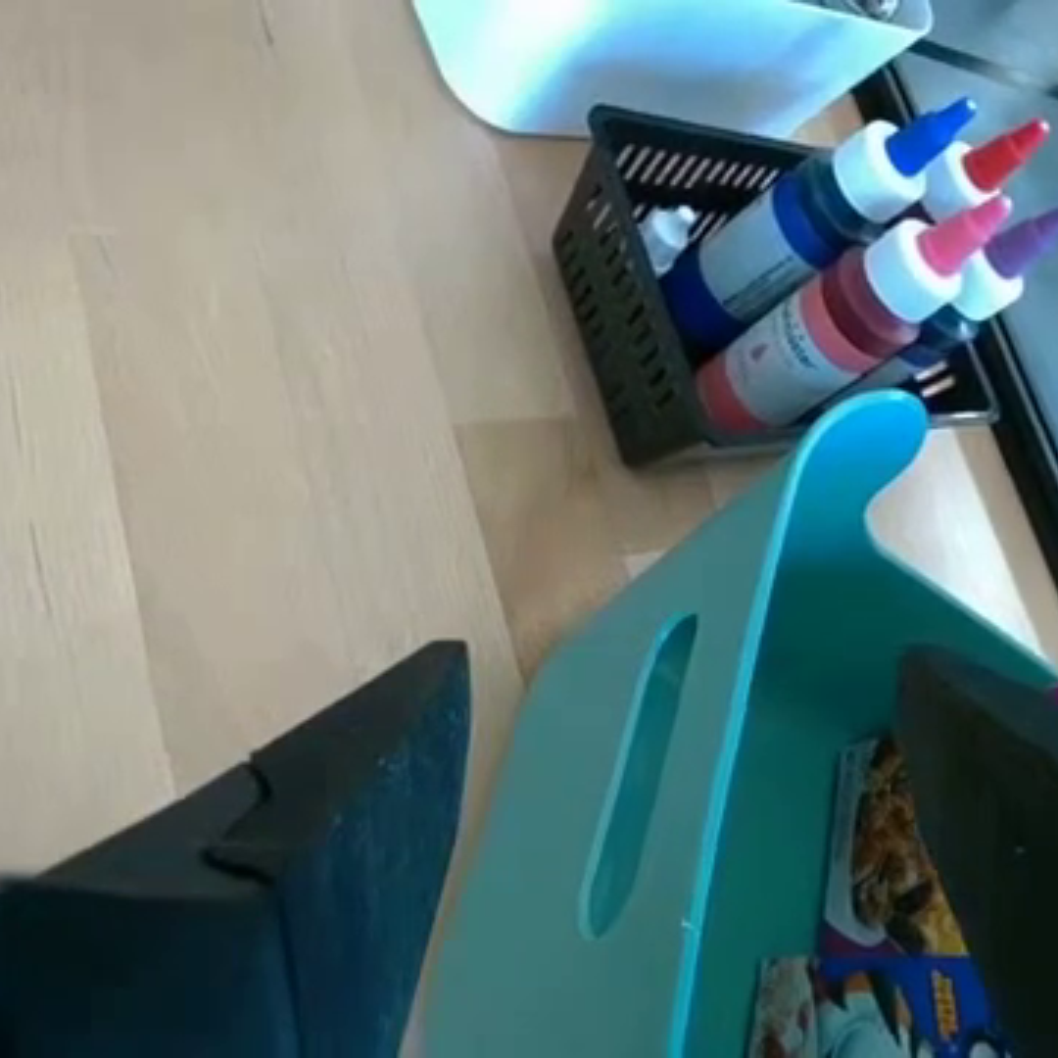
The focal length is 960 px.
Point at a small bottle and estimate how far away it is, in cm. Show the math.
Location: (853, 312)
Opposite edges: (829, 270), (890, 353)
Span in the image = √((890 − 829)² + (353 − 270)²) = 103 px
Physical span ≈ 3.1 cm
Depth = focal length × physical span ÷ span in the image = 960 × 3.1 ÷ 103 = 28.9 cm
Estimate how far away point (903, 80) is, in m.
0.49
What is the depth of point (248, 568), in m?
0.23
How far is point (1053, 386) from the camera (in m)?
2.34
